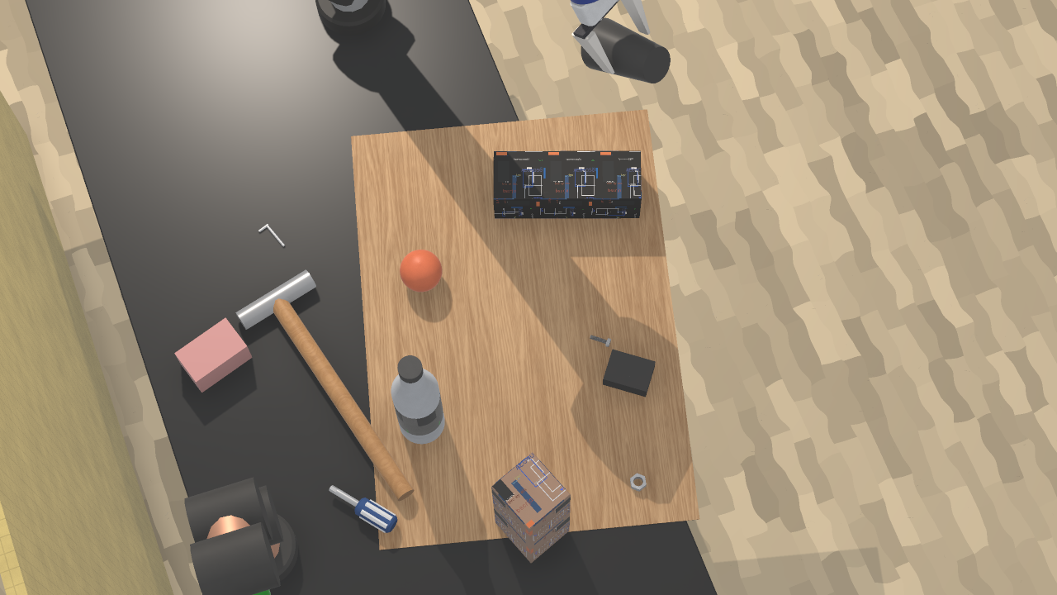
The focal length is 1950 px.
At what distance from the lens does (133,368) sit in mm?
3329

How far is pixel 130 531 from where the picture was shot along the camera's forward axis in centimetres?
292.4

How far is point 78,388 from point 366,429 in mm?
611

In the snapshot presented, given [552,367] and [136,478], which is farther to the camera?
[136,478]

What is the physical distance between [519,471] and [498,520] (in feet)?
0.50

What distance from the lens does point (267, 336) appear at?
260.7cm

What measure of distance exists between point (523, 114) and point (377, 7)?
77.8 cm

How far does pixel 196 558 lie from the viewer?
6.730 feet

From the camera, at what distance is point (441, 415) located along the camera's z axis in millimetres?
2503

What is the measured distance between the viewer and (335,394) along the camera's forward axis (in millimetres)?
2551

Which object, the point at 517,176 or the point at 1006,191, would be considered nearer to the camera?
the point at 517,176

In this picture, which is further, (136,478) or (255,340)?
(136,478)

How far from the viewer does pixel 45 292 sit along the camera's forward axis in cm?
295.1

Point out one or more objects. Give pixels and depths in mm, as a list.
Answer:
- cup [629,53]: 2438 mm
- hammer [325,373]: 2560 mm

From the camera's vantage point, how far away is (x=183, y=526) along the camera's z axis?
3232 millimetres

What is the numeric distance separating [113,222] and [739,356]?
1154 millimetres

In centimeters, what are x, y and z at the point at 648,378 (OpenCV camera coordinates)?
(15.7, 10.7, 255.3)

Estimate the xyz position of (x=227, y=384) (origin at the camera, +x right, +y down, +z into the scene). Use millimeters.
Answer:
(-399, 115, 2584)
